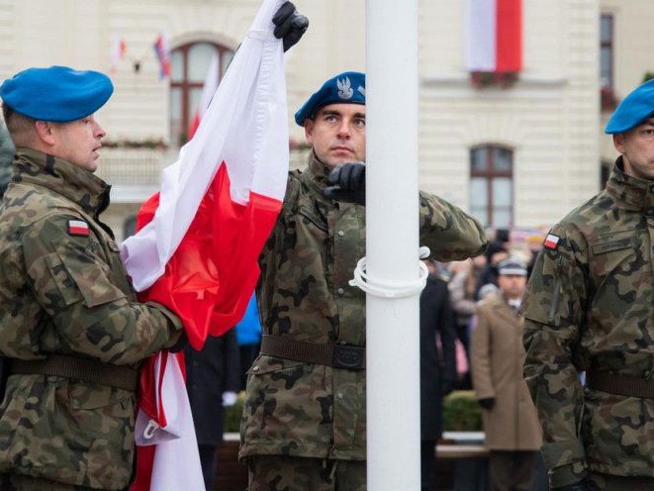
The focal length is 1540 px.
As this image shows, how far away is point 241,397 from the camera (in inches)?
513

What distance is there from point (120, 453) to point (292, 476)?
0.76m

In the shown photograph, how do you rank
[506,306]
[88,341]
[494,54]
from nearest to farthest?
[88,341] → [506,306] → [494,54]

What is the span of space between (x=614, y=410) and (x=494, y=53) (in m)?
32.9

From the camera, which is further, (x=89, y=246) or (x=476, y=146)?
(x=476, y=146)

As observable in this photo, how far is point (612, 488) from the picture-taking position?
545 cm

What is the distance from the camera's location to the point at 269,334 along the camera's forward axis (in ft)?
18.2

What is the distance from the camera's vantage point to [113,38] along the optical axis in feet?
121

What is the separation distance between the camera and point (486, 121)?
126 ft

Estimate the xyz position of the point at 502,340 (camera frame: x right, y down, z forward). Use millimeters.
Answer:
(1313, 708, 11560)

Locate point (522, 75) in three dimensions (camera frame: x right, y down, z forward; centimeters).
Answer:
(483, -419, 3803)

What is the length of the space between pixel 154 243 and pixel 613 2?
38.8m

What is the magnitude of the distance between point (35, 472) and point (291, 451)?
3.22 ft

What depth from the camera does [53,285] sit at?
474cm

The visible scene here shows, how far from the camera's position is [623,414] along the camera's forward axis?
542cm

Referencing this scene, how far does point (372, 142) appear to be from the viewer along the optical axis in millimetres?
4018

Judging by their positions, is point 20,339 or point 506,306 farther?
point 506,306

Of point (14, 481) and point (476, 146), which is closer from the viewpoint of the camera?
point (14, 481)

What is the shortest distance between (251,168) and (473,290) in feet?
38.4

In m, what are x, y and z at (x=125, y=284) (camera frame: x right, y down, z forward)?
(-0.66, 0.13, 5.03)

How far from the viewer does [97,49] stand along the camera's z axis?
122ft

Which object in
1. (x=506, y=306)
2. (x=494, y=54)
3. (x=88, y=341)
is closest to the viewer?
(x=88, y=341)

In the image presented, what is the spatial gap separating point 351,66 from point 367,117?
33523 millimetres
